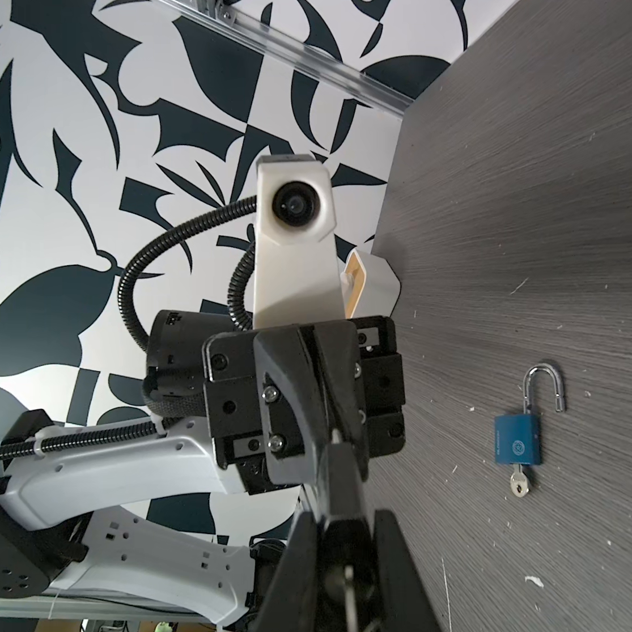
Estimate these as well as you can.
If a printed copy of the photo were rotated by 180 degrees once, where would the shackle at x=542, y=366 be, right or left?

left

Could the gripper sweep through the whole left half of the photo and hit the shackle at x=542, y=366?

no

